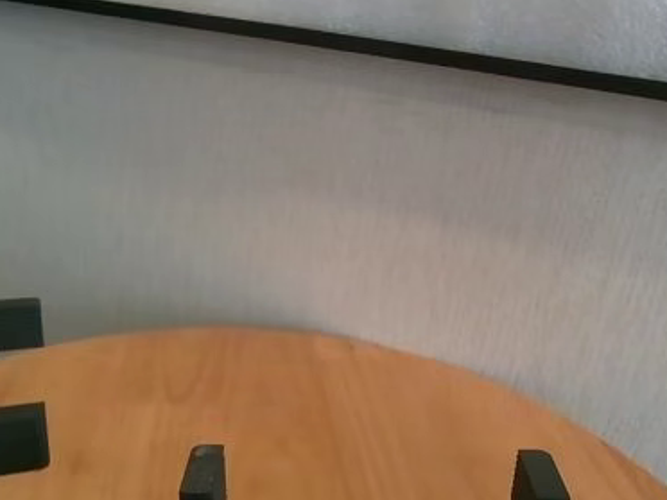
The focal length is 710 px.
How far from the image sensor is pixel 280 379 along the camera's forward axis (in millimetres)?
540

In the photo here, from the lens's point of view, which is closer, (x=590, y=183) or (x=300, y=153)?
(x=590, y=183)

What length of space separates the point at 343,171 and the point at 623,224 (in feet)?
0.693

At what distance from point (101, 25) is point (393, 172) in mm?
277

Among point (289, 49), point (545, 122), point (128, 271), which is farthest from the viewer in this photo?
point (128, 271)

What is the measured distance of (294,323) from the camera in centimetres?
62.8

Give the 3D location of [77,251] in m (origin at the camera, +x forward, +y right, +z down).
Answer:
(0.689, -0.250, 0.002)

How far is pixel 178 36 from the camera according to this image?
0.575m

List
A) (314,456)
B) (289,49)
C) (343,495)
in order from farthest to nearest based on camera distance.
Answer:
(289,49)
(314,456)
(343,495)

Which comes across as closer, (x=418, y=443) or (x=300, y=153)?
(x=418, y=443)

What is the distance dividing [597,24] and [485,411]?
278mm

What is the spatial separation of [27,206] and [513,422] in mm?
497

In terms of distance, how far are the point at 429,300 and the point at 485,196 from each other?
0.322 feet

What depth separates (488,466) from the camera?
466 mm

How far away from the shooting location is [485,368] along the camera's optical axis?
1.894 ft

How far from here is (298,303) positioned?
620 mm

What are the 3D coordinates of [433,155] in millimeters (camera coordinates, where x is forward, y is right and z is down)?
(535, 74, -71)

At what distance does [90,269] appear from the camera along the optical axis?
2.264ft

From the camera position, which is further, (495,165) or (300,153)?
(300,153)

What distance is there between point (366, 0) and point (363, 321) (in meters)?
0.257

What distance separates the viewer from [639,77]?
1.468ft

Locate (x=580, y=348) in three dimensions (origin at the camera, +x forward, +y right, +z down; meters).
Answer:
(0.544, 0.189, 0.076)

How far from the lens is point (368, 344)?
0.601m
